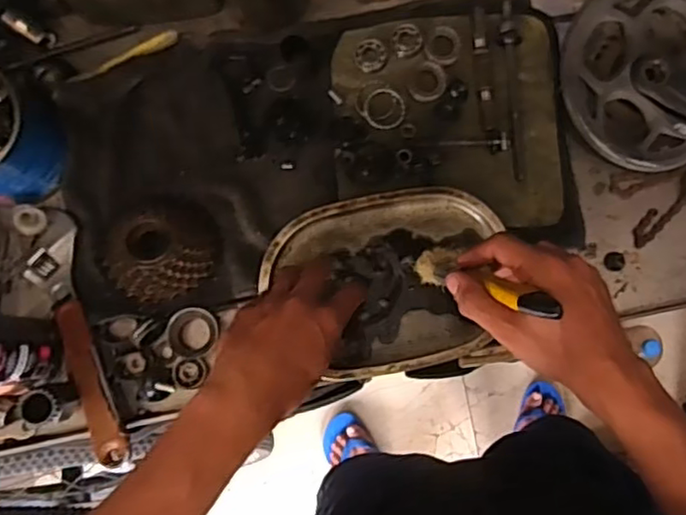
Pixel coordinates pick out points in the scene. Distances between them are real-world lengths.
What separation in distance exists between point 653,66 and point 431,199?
247mm

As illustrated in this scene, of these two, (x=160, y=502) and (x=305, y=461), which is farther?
(x=305, y=461)

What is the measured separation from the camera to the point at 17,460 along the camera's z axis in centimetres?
120.1

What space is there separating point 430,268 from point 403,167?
116 mm

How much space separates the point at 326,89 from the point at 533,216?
23.3 cm

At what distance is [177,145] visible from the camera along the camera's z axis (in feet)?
2.069

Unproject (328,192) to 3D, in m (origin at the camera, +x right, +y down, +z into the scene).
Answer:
(-0.010, -0.061, 0.608)

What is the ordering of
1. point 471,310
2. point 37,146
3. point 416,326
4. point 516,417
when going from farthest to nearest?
point 516,417
point 37,146
point 416,326
point 471,310

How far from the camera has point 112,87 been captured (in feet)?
2.082

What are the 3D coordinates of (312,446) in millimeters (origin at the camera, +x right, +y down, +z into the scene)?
(-56, 408, 1389)

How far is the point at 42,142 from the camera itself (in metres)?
0.621

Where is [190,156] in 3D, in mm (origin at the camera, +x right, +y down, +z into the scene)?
(-136, -94, 628)

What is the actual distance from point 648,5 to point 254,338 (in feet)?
1.537

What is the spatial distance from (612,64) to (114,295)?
0.514 m

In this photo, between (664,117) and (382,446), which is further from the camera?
(382,446)

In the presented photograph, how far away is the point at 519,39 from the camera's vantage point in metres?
0.602

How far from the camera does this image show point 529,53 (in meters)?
0.603

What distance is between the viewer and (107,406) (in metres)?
0.574

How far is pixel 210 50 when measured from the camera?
24.93 inches

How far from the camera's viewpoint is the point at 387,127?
606 millimetres

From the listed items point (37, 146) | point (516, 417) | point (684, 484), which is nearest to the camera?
point (684, 484)

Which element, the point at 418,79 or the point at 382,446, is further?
the point at 382,446

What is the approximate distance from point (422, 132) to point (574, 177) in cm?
15.3
